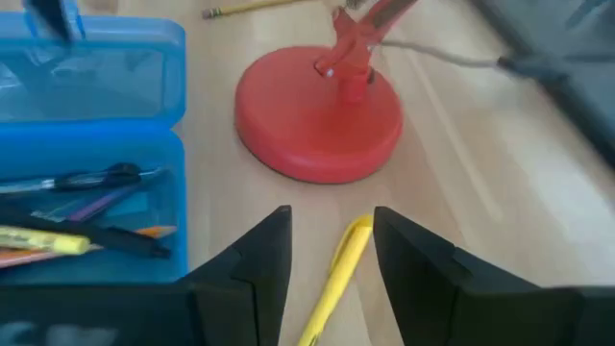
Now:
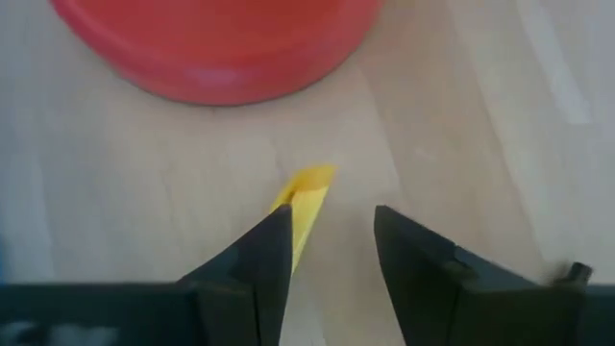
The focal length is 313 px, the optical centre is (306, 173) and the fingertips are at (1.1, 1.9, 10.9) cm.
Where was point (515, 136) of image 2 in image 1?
[465, 220]
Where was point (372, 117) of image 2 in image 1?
[389, 200]
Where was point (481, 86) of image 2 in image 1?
[446, 194]
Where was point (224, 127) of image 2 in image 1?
[311, 194]
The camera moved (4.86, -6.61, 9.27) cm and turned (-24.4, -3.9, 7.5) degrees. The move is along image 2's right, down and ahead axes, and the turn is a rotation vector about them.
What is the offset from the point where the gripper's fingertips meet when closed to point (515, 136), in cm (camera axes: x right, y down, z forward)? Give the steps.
In image 1: (465, 220)
Lens distortion: small
Without the rotation = (465, 220) rotated by (24.4, 3.9, -7.5) degrees = (497, 58)
Parallax in y = 58 − 136 = -78 px
Pixels from centre = 58 − 173 = -115 px
Depth = (focal length × move down − pixels from centre × move ahead) ÷ parallax = (313 × (-6.61) − (-115) × 9.27) ÷ (-78) = (-2068.93 − (-1066.05)) ÷ (-78) = -1002.88 ÷ (-78) = 12.9 cm
Right of the camera ≈ 8.8 cm
Down from the camera ≈ -1.5 cm
Offset = (right, down, depth) − fingertips = (8.8, -1.5, 12.9) − (1.1, 1.9, 10.9) = (7.7, -3.4, 2.0) cm
Between the fingers? no
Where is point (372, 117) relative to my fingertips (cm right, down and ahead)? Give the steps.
In image 1: (389, 200)
Lens distortion: small
Without the rotation = (389, 200) rotated by (24.4, 3.9, -7.5) degrees = (413, 48)
Parallax in y = 48 − 117 = -69 px
Pixels from centre = 48 − 173 = -125 px
Depth = (focal length × move down − pixels from centre × move ahead) ÷ parallax = (313 × (-6.61) − (-125) × 9.27) ÷ (-69) = (-2068.93 − (-1158.75)) ÷ (-69) = -910.18 ÷ (-69) = 13.2 cm
Right of the camera = (x − centre x) × depth ÷ focal length = (372 − 306) × 13.2 ÷ 313 = 2.8 cm
Down from the camera = (y − centre y) × depth ÷ focal length = (117 − 173) × 13.2 ÷ 313 = -2.4 cm
Offset = (right, down, depth) − fingertips = (2.8, -2.4, 13.2) − (1.1, 1.9, 10.9) = (1.7, -4.3, 2.3) cm
Between the fingers? no
